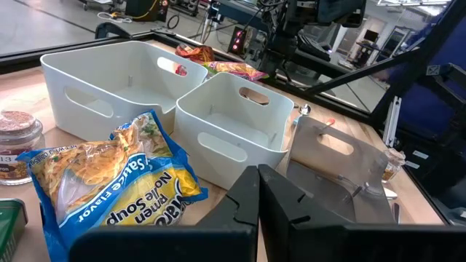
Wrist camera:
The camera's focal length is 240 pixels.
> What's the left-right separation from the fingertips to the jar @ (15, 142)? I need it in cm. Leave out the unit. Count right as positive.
-18.9
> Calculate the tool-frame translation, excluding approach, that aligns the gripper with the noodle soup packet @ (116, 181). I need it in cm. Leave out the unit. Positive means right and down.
[-9.9, 3.8]
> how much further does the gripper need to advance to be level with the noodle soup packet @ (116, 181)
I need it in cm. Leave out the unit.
5.6
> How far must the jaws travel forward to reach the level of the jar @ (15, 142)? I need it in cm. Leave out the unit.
7.9
